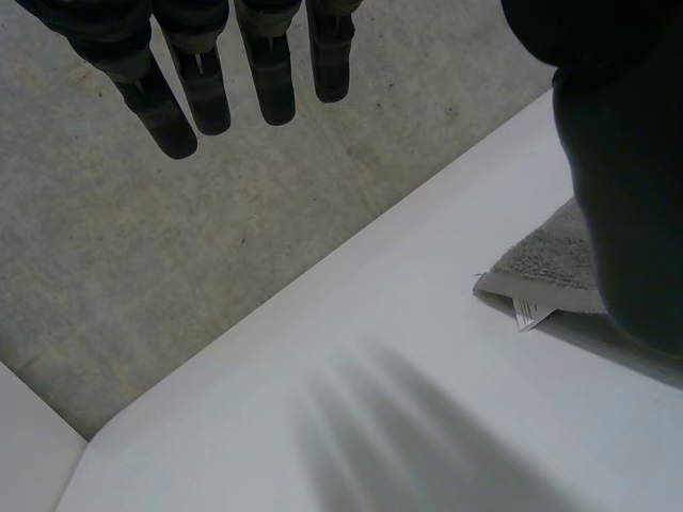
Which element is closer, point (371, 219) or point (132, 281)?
point (132, 281)

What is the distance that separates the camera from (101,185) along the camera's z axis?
0.582 metres

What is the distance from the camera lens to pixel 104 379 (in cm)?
61.8

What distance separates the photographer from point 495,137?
713 mm

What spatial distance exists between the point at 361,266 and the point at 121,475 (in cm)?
36.0

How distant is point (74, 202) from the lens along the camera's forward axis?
57.5 centimetres

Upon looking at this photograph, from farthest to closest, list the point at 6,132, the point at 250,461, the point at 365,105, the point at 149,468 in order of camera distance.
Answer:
the point at 365,105
the point at 6,132
the point at 149,468
the point at 250,461

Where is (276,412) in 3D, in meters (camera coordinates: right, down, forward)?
(-0.057, 0.132, 0.361)

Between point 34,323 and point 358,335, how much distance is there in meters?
0.481

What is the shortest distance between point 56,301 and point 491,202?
0.601 metres

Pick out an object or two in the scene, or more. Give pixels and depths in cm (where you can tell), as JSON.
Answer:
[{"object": "grey wall", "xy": [161, 268], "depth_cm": 62.2}, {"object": "small white label", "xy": [525, 312]}, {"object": "towel", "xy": [550, 261]}]

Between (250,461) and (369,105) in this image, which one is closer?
(250,461)

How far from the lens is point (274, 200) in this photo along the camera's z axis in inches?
25.95

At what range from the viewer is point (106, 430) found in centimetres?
59.2

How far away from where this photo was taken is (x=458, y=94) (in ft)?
2.404

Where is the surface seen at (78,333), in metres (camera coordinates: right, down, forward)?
(-0.381, 0.107, 0.600)

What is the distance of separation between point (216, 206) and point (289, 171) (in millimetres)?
126

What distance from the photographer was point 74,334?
0.599m
